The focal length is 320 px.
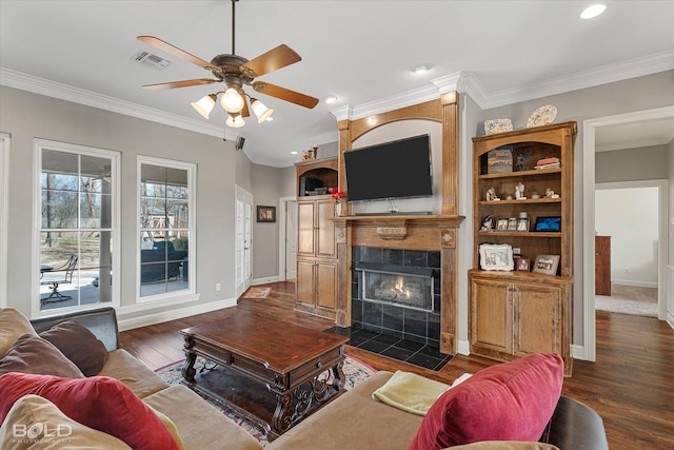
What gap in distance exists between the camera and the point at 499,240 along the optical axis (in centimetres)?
378

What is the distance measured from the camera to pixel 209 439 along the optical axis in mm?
1340

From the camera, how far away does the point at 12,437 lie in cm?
74

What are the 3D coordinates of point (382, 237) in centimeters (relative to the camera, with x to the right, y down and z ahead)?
(57, 16, 404)

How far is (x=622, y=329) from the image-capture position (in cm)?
420

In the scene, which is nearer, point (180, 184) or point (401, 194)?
point (401, 194)

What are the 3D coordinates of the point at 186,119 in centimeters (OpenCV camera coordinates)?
(-218, -153, 469)

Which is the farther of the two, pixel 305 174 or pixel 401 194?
pixel 305 174

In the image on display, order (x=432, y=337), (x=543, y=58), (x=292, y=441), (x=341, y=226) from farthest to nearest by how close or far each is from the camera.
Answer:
1. (x=341, y=226)
2. (x=432, y=337)
3. (x=543, y=58)
4. (x=292, y=441)

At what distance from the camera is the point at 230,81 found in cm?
211

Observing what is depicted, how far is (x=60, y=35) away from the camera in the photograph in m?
2.66

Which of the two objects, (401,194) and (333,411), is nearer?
(333,411)

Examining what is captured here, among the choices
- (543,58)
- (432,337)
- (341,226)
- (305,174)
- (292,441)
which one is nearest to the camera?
(292,441)

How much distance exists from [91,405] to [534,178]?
408 cm

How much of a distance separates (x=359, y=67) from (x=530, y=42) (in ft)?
4.86

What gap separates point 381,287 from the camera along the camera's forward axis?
4.12 metres

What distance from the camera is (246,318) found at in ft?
9.93

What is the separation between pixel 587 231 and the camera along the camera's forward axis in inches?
127

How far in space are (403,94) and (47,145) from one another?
4080 mm

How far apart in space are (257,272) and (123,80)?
4.74 m

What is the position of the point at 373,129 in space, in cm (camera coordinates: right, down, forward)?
(47, -123, 412)

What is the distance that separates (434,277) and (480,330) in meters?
0.70

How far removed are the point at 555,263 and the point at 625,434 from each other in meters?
1.54
